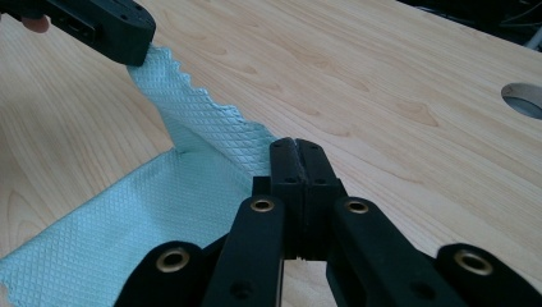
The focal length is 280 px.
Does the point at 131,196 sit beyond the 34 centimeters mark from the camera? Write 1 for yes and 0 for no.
0
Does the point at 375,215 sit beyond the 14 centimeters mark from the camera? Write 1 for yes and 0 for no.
0
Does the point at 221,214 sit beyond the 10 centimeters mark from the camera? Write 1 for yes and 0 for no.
1
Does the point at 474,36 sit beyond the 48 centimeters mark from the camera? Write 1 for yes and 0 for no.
0
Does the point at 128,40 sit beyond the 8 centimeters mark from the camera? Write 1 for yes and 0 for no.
1
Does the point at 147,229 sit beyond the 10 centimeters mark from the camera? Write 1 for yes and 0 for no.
1
